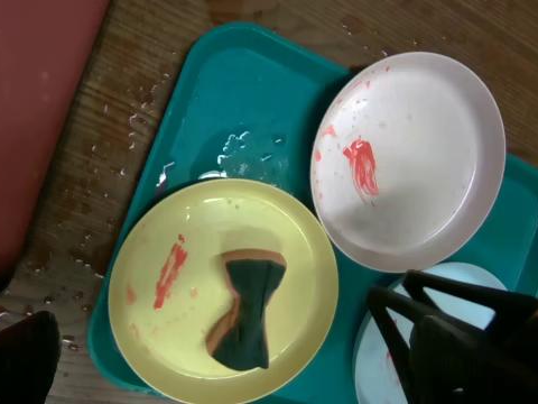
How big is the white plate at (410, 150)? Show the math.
True size ≈ 18.1 cm
Edges: (331, 238), (484, 85)
Size in the image = √((484 - 331)² + (238 - 85)²) = 216 px
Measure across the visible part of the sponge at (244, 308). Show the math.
True size ≈ 9.6 cm
Edges: (234, 370), (255, 249)
Size in the image = √((255 - 234)² + (370 - 249)²) = 123 px
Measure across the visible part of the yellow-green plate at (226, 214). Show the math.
True size ≈ 18.8 cm
Edges: (110, 291), (337, 291)
Size in the image = 337 - 110 = 227 px
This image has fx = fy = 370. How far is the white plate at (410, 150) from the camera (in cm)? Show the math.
Depth = focal length × true size / size in the image = 370 × 18.1 / 216 = 31.0 cm
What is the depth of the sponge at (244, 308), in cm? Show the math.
Depth = focal length × true size / size in the image = 370 × 9.6 / 123 = 28.9 cm
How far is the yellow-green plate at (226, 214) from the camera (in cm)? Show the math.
Depth = focal length × true size / size in the image = 370 × 18.8 / 227 = 30.6 cm
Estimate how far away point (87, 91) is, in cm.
27.3
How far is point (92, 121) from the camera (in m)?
0.276
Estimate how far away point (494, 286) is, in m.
0.355
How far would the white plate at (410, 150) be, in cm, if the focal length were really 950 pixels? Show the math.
Depth = focal length × true size / size in the image = 950 × 18.1 / 216 = 79.6 cm
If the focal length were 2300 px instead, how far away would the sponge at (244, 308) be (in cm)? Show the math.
Depth = focal length × true size / size in the image = 2300 × 9.6 / 123 = 179.5 cm
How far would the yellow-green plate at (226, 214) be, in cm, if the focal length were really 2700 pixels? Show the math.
Depth = focal length × true size / size in the image = 2700 × 18.8 / 227 = 223.6 cm
